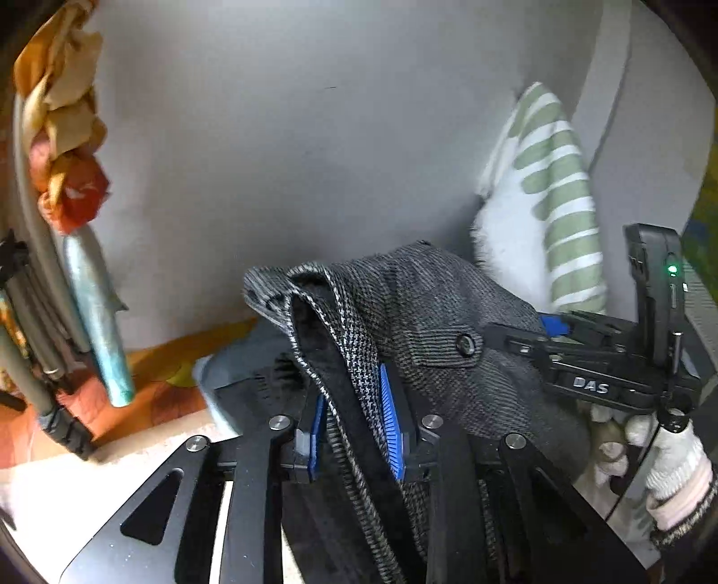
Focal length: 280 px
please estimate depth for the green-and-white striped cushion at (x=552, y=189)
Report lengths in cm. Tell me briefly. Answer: From the viewpoint of this photo, the green-and-white striped cushion at (x=552, y=189) is 31.8 centimetres away.
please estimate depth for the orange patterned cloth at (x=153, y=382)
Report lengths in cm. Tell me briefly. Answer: From the viewpoint of this photo, the orange patterned cloth at (x=153, y=382) is 17.1 centimetres away.
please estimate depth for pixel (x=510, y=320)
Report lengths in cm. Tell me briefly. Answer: From the viewpoint of this photo, pixel (x=510, y=320) is 18.1 centimetres away.
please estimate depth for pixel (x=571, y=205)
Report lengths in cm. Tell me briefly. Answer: From the viewpoint of this photo, pixel (x=571, y=205) is 30.0 centimetres away.
